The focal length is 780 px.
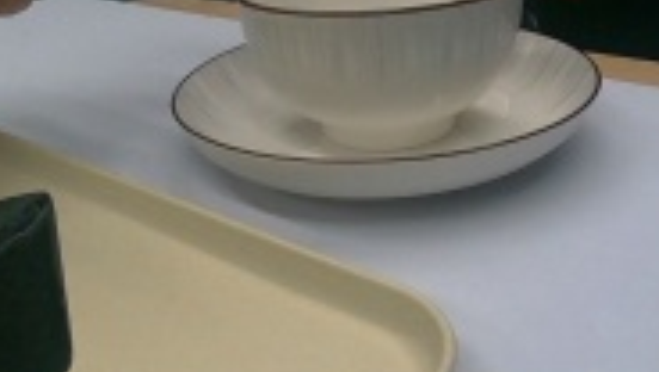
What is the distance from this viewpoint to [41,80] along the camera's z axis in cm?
46.6

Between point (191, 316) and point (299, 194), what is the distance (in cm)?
8.4

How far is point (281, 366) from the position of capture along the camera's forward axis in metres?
0.212

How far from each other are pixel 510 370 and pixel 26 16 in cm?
53.1

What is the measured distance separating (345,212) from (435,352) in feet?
0.325

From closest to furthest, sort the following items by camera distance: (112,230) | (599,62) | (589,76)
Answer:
(112,230) < (589,76) < (599,62)

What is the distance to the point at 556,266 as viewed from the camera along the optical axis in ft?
0.818

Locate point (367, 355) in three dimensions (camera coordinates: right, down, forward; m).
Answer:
(0.011, 0.046, 0.213)

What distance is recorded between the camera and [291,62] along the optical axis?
0.941 feet

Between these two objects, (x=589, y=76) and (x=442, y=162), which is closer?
(x=442, y=162)

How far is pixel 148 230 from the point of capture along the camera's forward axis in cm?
28.5

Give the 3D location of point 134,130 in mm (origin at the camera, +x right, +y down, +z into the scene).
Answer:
(-95, -27, 385)

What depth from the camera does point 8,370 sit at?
0.080 m

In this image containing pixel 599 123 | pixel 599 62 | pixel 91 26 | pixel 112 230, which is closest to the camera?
pixel 112 230

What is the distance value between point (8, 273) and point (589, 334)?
17.7 cm

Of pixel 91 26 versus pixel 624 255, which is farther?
pixel 91 26

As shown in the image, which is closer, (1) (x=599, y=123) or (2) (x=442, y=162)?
(2) (x=442, y=162)

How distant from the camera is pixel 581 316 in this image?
22.5cm

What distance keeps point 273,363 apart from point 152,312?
0.156ft

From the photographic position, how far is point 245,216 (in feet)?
0.969

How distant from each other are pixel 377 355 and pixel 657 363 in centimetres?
7.5

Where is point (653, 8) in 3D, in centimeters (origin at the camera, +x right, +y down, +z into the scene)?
(62.4, -34.0, 145.5)

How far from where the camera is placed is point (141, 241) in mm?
279
